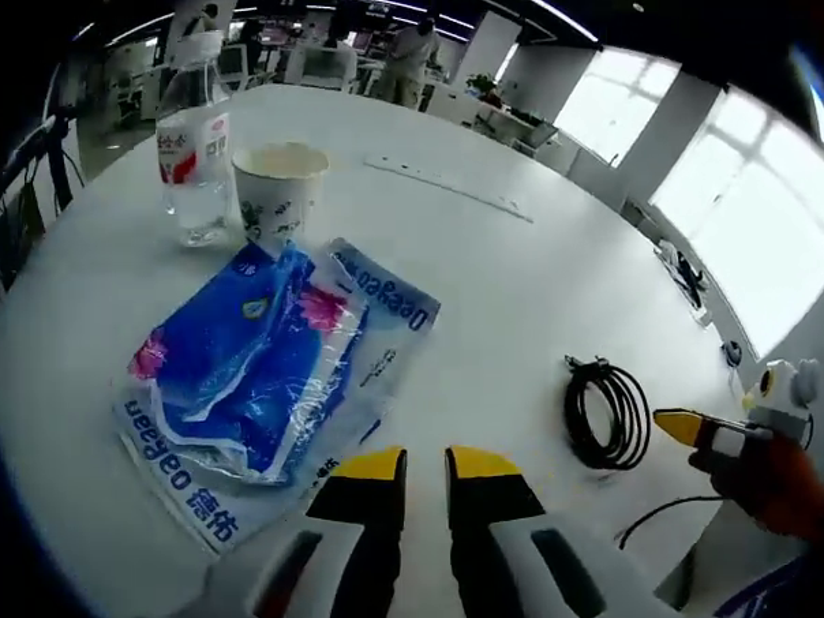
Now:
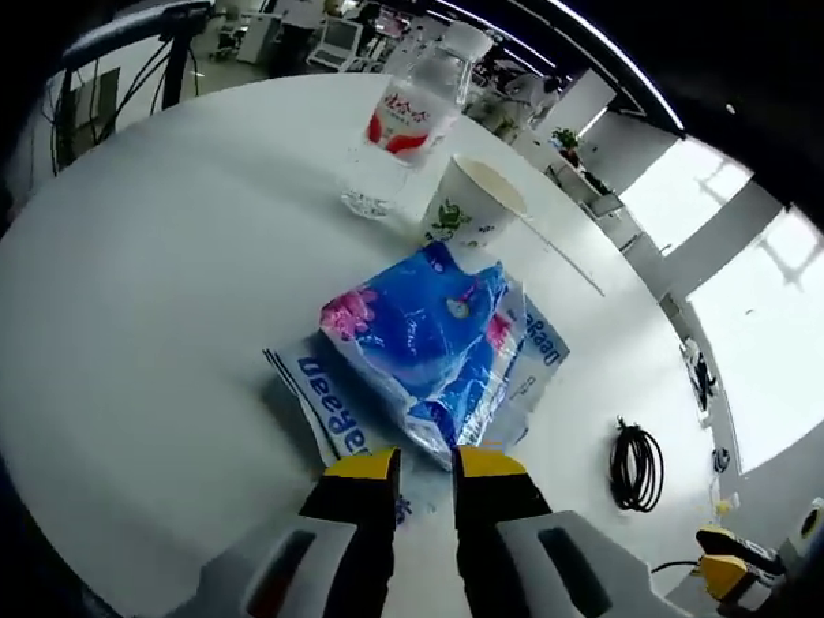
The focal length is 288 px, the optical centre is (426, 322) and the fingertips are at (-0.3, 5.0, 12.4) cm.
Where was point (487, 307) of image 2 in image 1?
[279, 295]
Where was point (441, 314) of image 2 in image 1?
[233, 321]
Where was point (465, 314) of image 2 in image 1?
[264, 310]
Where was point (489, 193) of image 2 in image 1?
[259, 174]
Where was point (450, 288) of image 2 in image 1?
[254, 288]
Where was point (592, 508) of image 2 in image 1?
[553, 478]
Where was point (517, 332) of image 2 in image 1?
[358, 304]
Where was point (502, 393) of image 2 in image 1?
[336, 383]
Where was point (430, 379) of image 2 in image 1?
[201, 399]
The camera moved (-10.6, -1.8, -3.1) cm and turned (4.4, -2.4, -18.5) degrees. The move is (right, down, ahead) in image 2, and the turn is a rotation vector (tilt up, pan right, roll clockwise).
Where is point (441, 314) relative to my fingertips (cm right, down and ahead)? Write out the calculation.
Same point in image 1: (233, 321)
Lens distortion: too large to triangulate
Depth ≈ 16.6 cm
Right of the camera = (x − centre x) × depth ÷ focal length = (441 − 426) × 16.6 ÷ 288 = 0.9 cm
Down from the camera = (y − centre y) × depth ÷ focal length = (314 − 322) × 16.6 ÷ 288 = -0.5 cm
From the fingertips = (right, down, depth) − fingertips = (0.9, -0.5, 16.6) − (-0.3, 5.0, 12.4) = (1.2, -5.5, 4.2) cm
Between the fingers? no
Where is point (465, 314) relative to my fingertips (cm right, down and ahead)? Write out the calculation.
Same point in image 1: (264, 310)
Lens distortion: too large to triangulate
Depth ≈ 17.6 cm
Right of the camera = (x − centre x) × depth ÷ focal length = (465 − 426) × 17.6 ÷ 288 = 2.4 cm
Down from the camera = (y − centre y) × depth ÷ focal length = (314 − 322) × 17.6 ÷ 288 = -0.5 cm
From the fingertips = (right, down, depth) − fingertips = (2.4, -0.5, 17.6) − (-0.3, 5.0, 12.4) = (2.7, -5.5, 5.2) cm
Between the fingers? no
